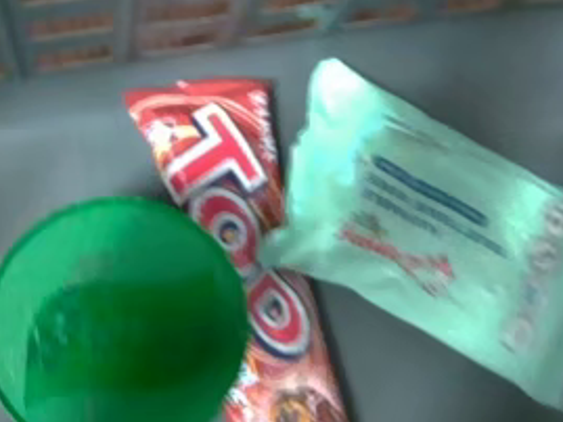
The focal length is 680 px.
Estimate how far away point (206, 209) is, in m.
0.232
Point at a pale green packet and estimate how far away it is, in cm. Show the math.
Location: (428, 226)
Opposite edges: (400, 317), (485, 149)
Size in the image = sqrt((485 - 400)**2 + (317 - 149)**2) = 188 px
True size ~ 7.0 cm
Depth = focal length * true size / size in the image = 680 * 7.0 / 188 = 25.3 cm
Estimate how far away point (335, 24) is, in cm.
24.2
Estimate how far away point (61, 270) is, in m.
0.161
